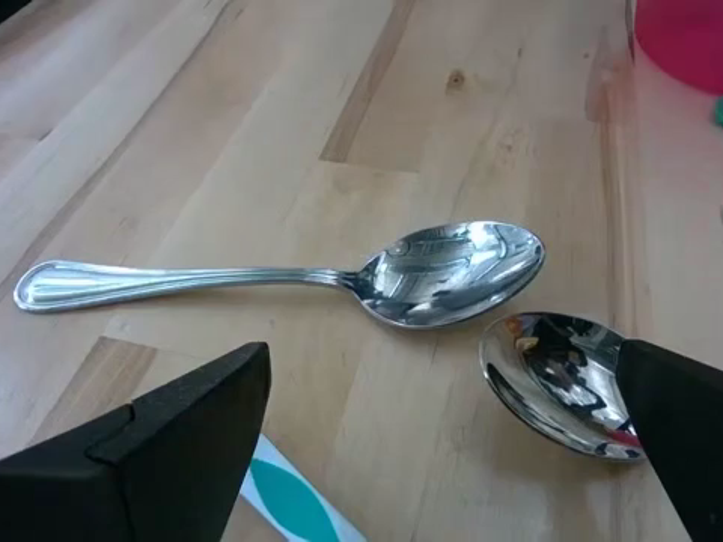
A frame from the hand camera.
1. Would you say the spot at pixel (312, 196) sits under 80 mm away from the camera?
no
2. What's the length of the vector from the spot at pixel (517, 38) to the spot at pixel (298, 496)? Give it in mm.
My estimate is 242 mm.
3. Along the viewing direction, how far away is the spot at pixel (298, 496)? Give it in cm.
Roughly 11.8 cm.
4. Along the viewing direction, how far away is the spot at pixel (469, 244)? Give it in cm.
Approximately 15.1 cm.
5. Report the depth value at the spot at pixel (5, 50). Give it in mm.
291 mm.
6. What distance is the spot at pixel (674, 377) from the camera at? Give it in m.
Close to 0.083 m.
